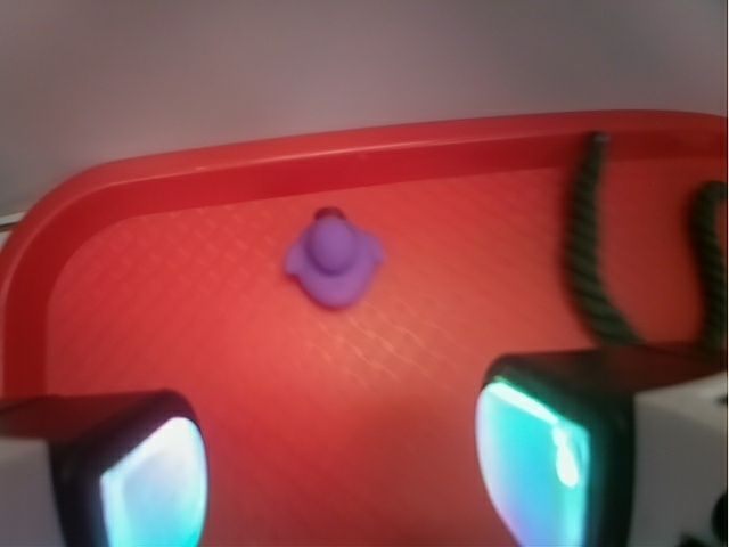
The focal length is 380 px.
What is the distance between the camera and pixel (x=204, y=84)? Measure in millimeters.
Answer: 121
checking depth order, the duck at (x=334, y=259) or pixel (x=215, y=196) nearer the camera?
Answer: duck at (x=334, y=259)
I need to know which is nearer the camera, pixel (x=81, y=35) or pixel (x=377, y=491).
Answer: pixel (x=81, y=35)
